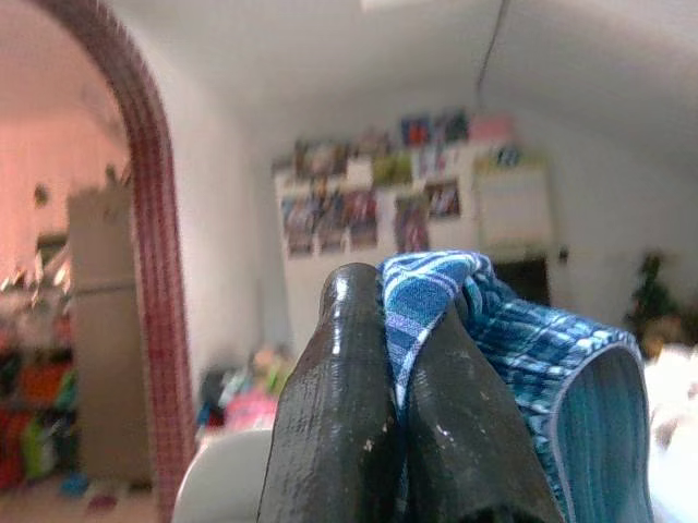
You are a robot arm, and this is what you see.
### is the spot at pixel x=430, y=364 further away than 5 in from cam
nope

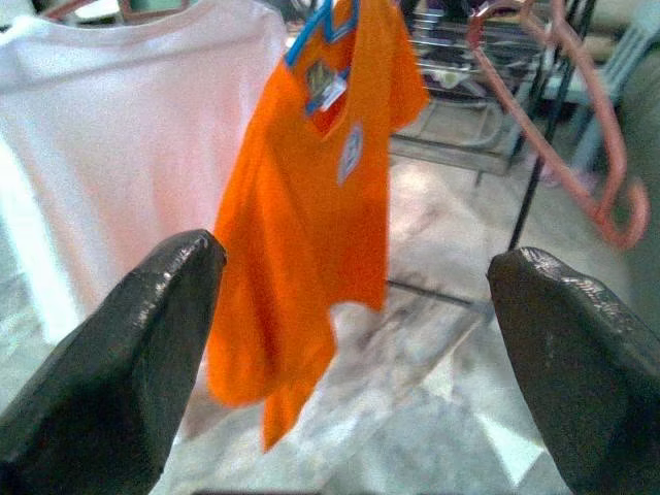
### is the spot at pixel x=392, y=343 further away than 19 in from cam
yep

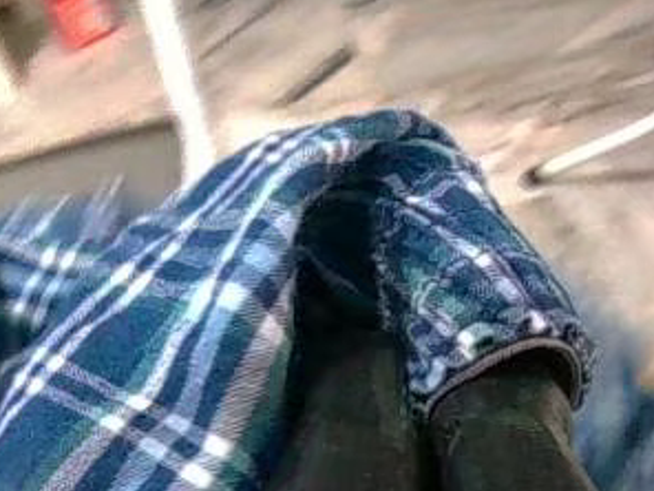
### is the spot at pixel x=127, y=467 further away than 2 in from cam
yep

